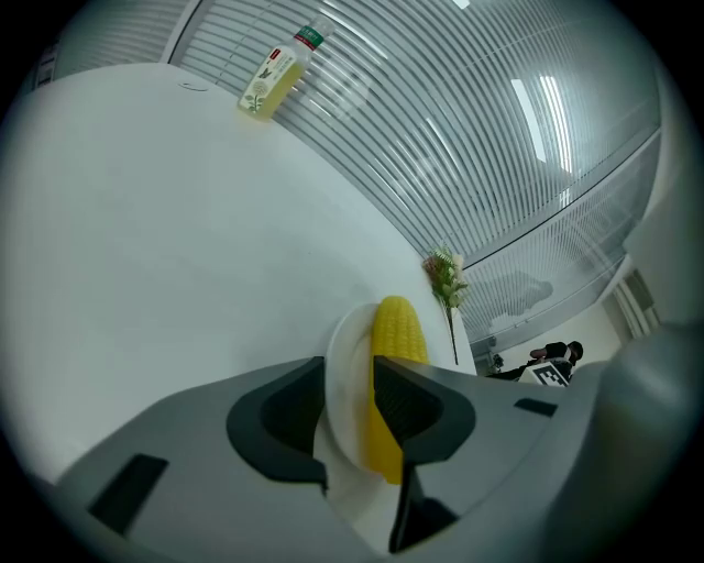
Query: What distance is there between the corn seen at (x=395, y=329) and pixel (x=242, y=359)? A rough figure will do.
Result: I'd say 4 in.
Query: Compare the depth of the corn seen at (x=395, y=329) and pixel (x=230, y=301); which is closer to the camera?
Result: The nearer one is pixel (x=230, y=301).
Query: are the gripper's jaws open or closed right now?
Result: they're open
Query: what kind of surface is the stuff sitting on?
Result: it's all on a plain white tabletop next to a glass partition with blinds.
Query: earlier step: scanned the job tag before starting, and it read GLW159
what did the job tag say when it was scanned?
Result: GLW159
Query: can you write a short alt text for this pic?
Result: a wrist camera view of a gripper over an ear of corn and a white plate, with a bottle and some flowers further back.
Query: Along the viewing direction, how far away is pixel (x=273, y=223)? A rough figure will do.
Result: Roughly 5 in from the viewpoint.
